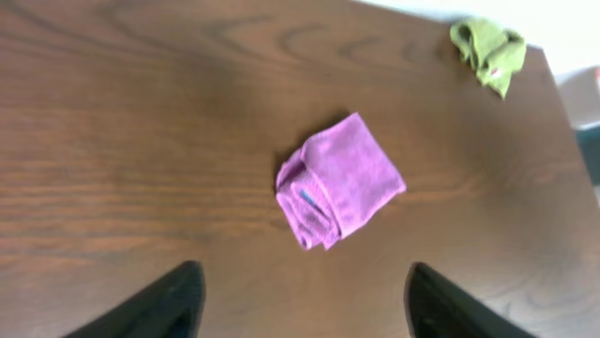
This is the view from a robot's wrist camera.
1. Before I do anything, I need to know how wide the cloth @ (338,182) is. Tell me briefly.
Around 0.144m, I'd say.
